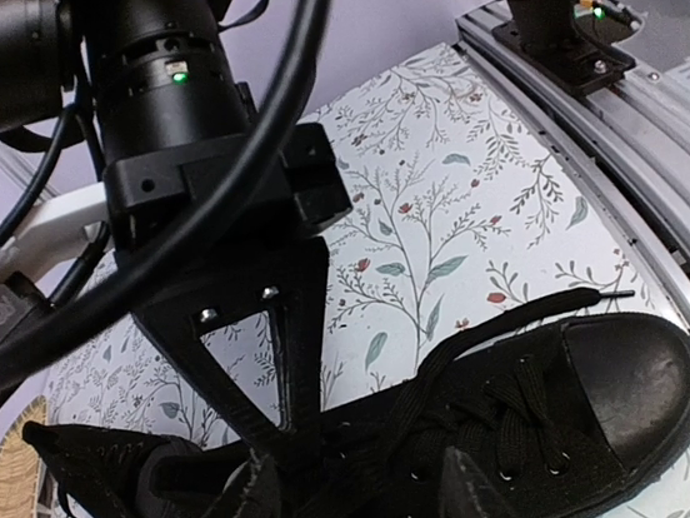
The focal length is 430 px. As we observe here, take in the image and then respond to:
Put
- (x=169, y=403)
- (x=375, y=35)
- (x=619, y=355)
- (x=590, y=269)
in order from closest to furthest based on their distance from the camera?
(x=619, y=355) → (x=590, y=269) → (x=169, y=403) → (x=375, y=35)

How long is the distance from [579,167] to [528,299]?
126 millimetres

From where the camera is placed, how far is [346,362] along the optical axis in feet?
0.851

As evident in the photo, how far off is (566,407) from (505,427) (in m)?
0.023

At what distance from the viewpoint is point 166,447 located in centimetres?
24.0

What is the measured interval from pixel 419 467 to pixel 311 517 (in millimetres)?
45

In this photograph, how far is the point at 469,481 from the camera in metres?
0.076

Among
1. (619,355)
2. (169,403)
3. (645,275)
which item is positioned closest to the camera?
(619,355)

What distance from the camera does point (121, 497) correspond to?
8.55 inches

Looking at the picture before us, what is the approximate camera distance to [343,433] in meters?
0.159

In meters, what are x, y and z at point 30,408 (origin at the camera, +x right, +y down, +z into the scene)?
(-0.404, 0.191, 0.422)

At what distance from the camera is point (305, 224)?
11.9cm

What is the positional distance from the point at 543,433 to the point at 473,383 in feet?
0.148

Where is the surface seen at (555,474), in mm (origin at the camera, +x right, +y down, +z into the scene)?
(71, 73, 120)

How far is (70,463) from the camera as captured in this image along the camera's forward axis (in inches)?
9.77

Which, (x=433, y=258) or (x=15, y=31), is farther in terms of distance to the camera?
(x=433, y=258)

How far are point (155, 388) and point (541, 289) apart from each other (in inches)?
12.96

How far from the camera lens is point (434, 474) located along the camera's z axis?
0.137 m

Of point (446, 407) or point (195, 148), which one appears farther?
point (446, 407)

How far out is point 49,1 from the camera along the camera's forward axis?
102 millimetres

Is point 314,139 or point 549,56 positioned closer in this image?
point 314,139

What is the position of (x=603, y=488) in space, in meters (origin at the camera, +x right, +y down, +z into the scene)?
(0.088, 0.080, 0.114)

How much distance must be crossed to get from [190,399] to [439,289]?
0.215m
